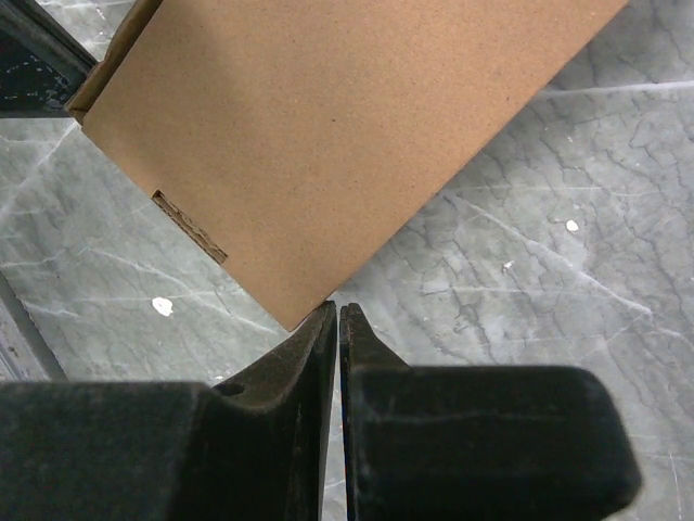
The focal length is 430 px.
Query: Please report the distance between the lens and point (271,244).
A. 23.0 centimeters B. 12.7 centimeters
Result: B
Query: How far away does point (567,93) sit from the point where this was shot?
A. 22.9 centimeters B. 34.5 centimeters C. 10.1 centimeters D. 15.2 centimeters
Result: D
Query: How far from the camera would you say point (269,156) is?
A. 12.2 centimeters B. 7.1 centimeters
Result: A
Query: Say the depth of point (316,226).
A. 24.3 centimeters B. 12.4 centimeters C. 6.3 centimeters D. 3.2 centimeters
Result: B
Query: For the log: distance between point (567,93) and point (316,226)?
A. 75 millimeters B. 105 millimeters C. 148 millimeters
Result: B
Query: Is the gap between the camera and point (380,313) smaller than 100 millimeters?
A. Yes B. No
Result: B
